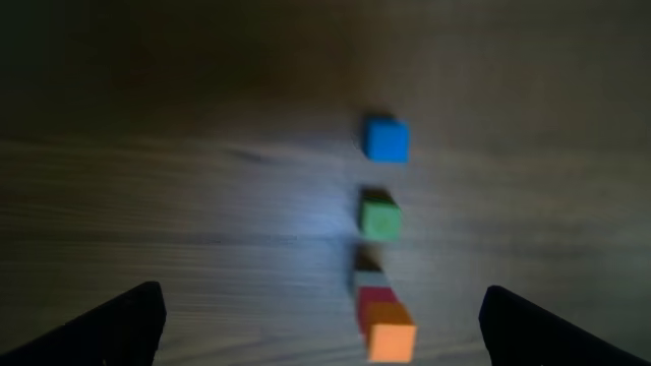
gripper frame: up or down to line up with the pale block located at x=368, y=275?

down

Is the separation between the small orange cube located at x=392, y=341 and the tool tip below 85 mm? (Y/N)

N

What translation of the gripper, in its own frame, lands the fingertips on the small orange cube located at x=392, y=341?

right 40 mm, down 100 mm, forward 68 mm

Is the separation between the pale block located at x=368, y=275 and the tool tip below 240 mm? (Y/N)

Y

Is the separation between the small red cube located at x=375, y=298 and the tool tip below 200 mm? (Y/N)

Y

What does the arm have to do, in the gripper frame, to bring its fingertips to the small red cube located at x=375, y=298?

right 33 mm, down 98 mm, forward 100 mm

